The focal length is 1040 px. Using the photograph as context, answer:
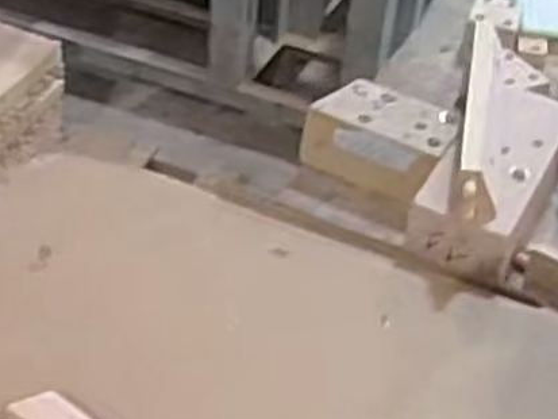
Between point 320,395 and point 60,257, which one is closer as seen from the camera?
point 320,395

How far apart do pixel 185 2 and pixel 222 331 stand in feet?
5.875

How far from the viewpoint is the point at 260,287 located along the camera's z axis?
82.5 centimetres

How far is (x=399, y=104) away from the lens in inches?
36.58

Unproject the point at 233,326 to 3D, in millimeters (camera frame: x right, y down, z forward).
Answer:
(-35, 90, 800)

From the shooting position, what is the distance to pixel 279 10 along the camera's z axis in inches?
93.35

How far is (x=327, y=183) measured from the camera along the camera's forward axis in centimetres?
93.3

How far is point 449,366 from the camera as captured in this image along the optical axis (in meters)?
0.758

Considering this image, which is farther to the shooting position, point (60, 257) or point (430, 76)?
point (430, 76)

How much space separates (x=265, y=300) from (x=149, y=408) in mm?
133

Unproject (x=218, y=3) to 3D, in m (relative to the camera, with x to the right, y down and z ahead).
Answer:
(-0.123, -0.419, 2.135)

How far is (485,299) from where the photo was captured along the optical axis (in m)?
0.811

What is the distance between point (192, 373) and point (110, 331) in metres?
0.071

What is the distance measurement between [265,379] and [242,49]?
150.4 centimetres

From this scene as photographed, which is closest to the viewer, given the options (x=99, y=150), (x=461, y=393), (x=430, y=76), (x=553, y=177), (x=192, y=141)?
(x=461, y=393)

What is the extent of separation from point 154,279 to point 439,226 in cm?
23.2

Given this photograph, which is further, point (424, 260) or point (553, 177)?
point (553, 177)

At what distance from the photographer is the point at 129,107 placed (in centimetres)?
246.6

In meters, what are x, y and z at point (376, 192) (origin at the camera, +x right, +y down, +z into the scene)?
(0.086, -0.015, 0.916)

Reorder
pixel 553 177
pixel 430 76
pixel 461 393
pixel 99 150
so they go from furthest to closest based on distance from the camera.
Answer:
pixel 99 150, pixel 430 76, pixel 553 177, pixel 461 393

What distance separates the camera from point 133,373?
0.761 meters

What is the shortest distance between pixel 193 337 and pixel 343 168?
22.2cm

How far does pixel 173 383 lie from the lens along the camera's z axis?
2.486 ft
